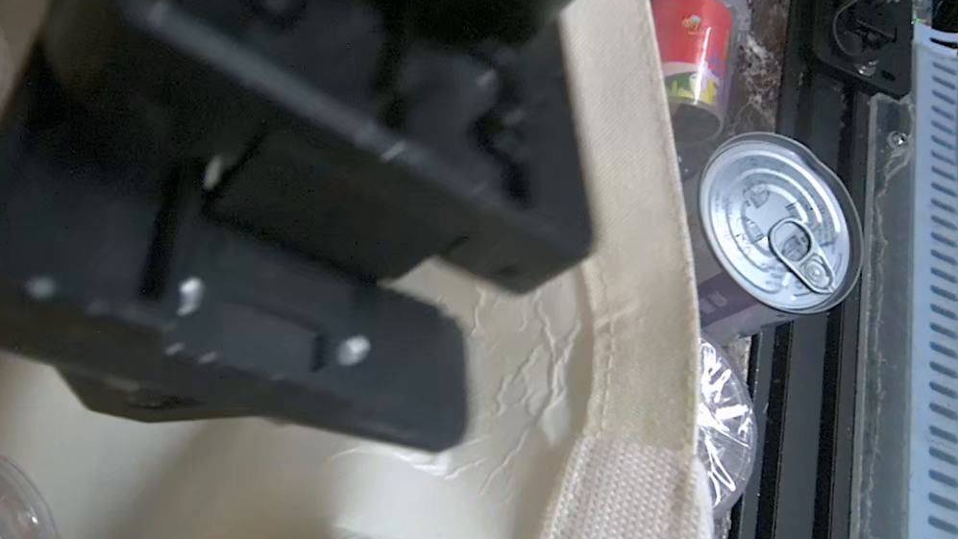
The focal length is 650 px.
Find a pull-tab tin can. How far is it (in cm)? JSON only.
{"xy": [774, 222], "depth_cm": 26.7}
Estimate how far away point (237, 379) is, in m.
0.07
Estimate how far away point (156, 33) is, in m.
0.06
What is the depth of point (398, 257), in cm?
8.2
